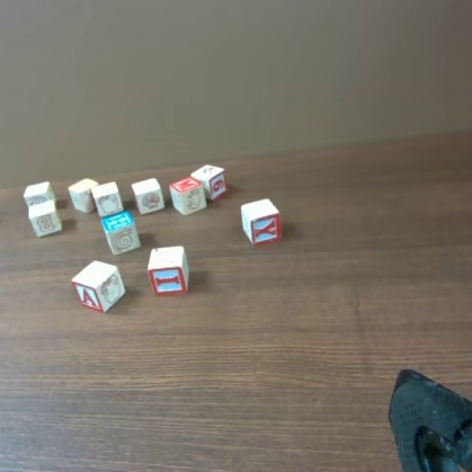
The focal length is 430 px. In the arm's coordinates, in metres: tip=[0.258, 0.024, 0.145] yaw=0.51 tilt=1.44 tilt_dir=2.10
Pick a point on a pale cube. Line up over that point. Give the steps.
Pale cube: at (147, 188)
Where the gripper would land: below the image
Error right in the image ≈ -0.069 m
Error up in the image ≈ 0.388 m
Image right, in the arm's axes = (cos(yaw), sin(yaw)) = (cos(0.51), sin(0.51)) = (0.873, 0.488)
Image up, in the arm's axes = (-sin(yaw), cos(yaw)) = (-0.488, 0.873)
Move = error right · image right + error up · image up = -0.069 · (0.873, 0.488) + 0.388 · (-0.488, 0.873) = (-0.250, 0.305) m
New position = tip + move = (0.258, 0.024) + (-0.250, 0.305) = (0.008, 0.329) m
Length of the move = √((-0.250)² + 0.305²) = 0.394 m
Lined up already (within 0.02 m)? 0.394 ≥ 0.02, so no
